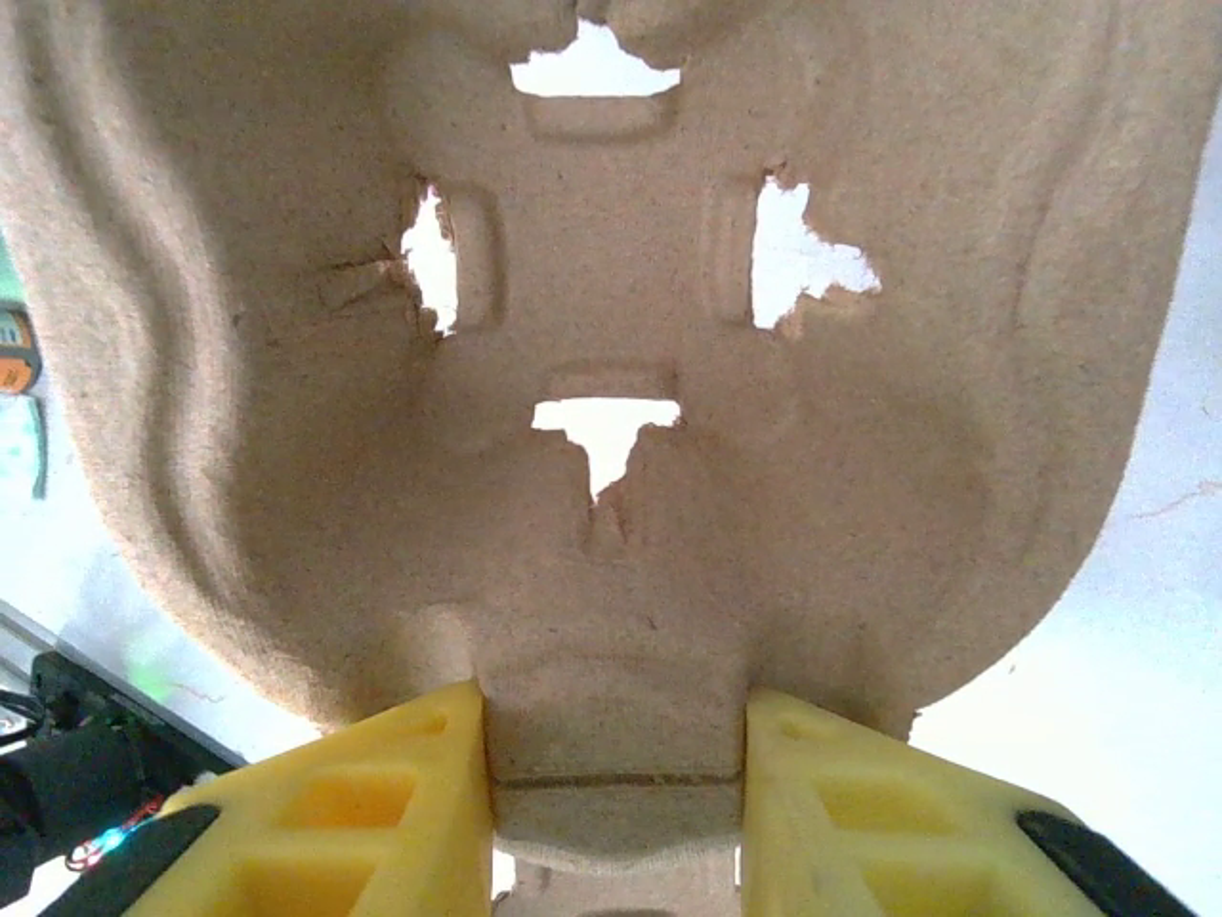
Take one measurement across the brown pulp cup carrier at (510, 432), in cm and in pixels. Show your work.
Actual span ≈ 10.3 cm
Opposite edges: (73, 432), (1133, 432)
Span in the image = 1133 - 73 = 1060 px
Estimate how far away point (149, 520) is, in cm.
7.5
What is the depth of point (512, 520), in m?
0.096
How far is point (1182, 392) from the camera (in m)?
0.212
